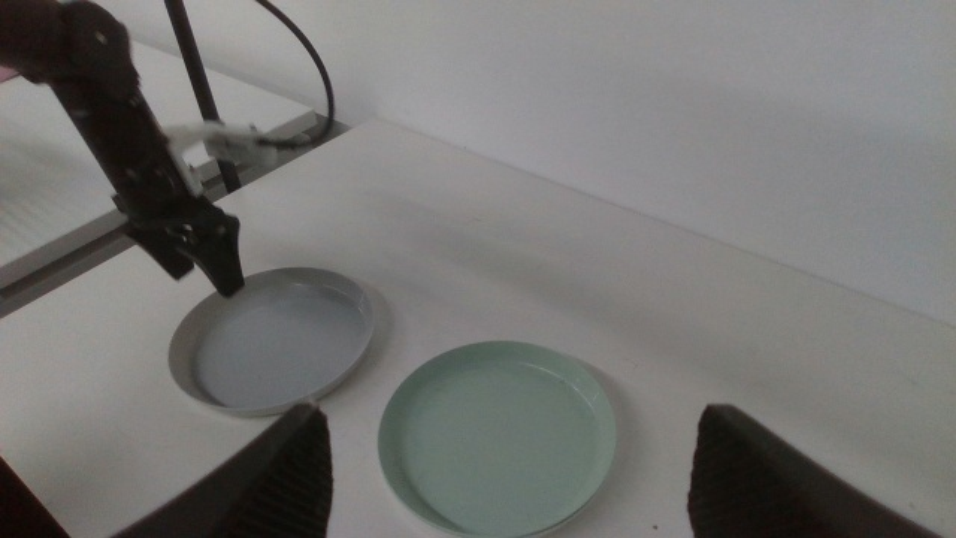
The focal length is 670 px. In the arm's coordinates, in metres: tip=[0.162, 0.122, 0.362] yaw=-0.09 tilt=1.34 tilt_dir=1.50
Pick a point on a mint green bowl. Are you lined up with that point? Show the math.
Mint green bowl: pixel (496, 435)
Spot straight below the gripper: below the picture
Offset right in the picture ≈ -0.016 m
Offset up in the picture ≈ 0.297 m
Picture right, in the arm's axes = (cos(yaw), sin(yaw)) = (cos(-0.09), sin(-0.09)) = (0.996, -0.090)
Picture up, in the arm's axes = (-sin(yaw), cos(yaw)) = (0.090, 0.996)
Move = offset right × picture right + offset up × picture up = -0.016 × (0.996, -0.090) + 0.297 × (0.090, 0.996) = (0.011, 0.297) m
New position = tip + move = (0.162, 0.122) + (0.011, 0.297) = (0.173, 0.419) m
Length of the move = √(0.011² + 0.297²) = 0.297 m
Lined up (within 0.02 m)? 0.297 ≥ 0.02, so no
